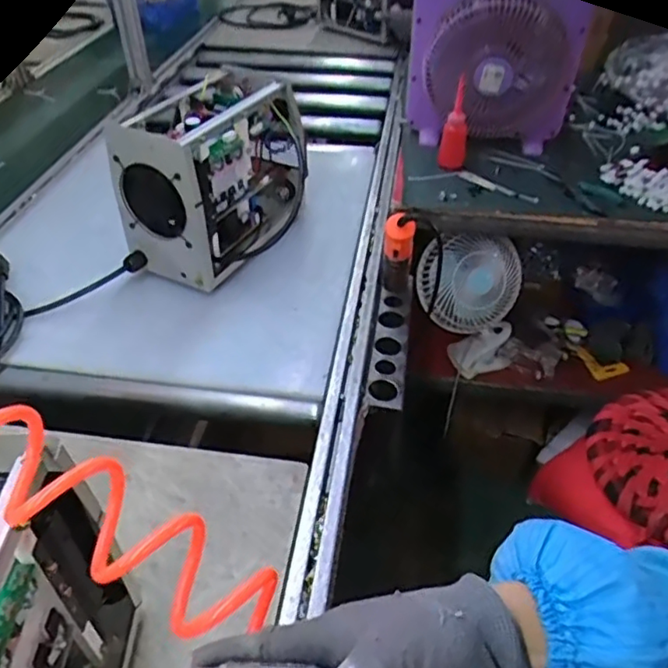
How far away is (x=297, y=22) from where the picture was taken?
2.178m

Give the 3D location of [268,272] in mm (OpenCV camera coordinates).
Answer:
(-107, -101, 1000)

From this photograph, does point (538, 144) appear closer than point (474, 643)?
No

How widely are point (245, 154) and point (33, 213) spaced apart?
437 mm

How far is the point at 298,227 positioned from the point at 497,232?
0.375 meters

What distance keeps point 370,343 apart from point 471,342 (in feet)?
1.728

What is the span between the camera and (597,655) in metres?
0.304

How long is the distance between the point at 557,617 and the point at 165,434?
0.673 meters

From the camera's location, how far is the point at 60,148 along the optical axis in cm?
132.9

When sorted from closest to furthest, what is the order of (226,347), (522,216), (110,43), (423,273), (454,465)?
(226,347) < (522,216) < (423,273) < (454,465) < (110,43)

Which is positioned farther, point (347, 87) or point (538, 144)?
point (347, 87)

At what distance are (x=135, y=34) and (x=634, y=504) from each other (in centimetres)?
147.5

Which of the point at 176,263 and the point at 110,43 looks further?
the point at 110,43

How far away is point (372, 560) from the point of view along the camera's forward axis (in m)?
1.541

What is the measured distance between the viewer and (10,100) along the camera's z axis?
153.9cm

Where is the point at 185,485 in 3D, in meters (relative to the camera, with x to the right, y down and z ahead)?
(-0.163, 0.166, 0.671)

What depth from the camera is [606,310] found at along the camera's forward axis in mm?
1397

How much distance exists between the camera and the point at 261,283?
38.34 inches

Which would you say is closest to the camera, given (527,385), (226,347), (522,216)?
(226,347)

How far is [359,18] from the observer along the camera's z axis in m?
2.019

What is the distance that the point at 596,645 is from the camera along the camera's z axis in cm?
30.7

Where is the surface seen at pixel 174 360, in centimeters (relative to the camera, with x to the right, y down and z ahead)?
(-22.8, 3.7, 87.3)

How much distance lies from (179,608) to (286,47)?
220.1 centimetres
